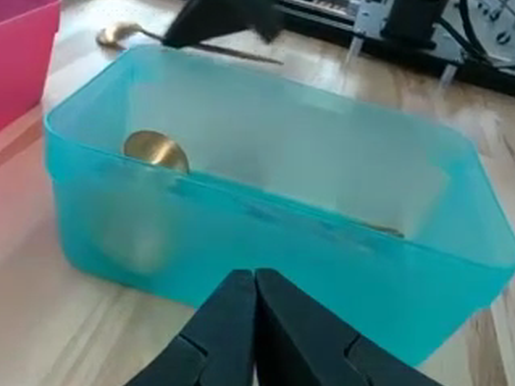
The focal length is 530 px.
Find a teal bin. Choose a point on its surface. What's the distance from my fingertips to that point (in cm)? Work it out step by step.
Where the fingertips would meet: at (258, 294), depth ≈ 11.0 cm
Teal bin: at (323, 168), depth ≈ 30.4 cm
Ahead = object depth - fingertip depth = 30.4 - 11.0 = 19.4 cm
Right of the fingertips ≈ 5.6 cm
Down from the fingertips ≈ -3.9 cm
Total distance = sqrt(ahead^2 + right^2 + down^2) = sqrt(19.4^2 + 5.6^2 + (-3.9)^2) = 20.6 cm
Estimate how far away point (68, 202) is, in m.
0.207
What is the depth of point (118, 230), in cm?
20.8
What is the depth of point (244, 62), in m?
0.505
